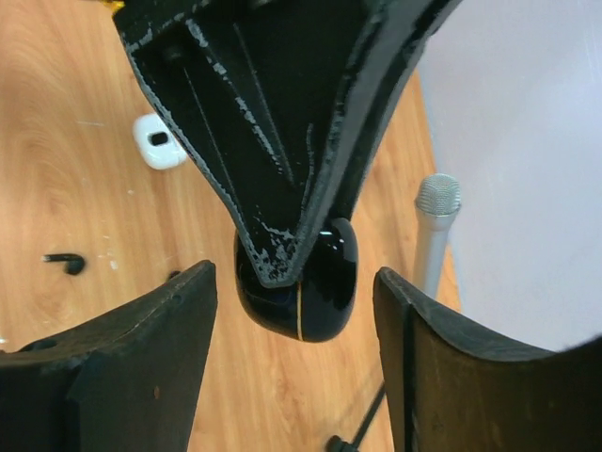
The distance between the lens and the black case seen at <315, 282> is 5.0 inches.
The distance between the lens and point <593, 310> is 19.4 inches.
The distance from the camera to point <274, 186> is 4.2 inches.
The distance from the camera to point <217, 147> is 4.4 inches.
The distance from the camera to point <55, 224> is 13.8 inches.
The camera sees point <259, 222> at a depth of 4.6 inches.
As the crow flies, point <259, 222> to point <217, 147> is 0.9 inches.
